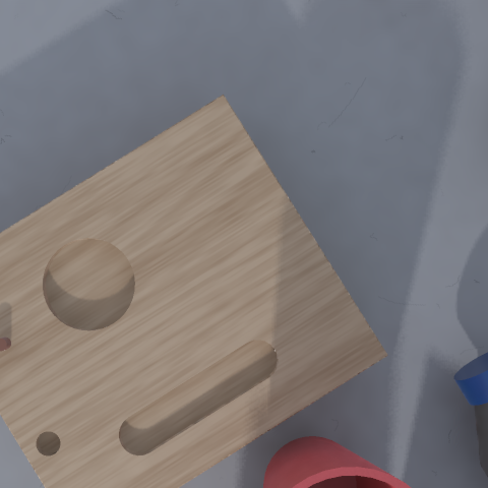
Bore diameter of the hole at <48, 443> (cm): 1
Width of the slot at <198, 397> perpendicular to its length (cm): 2
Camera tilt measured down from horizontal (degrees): 87
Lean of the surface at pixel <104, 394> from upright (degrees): 90
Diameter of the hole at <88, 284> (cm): 4
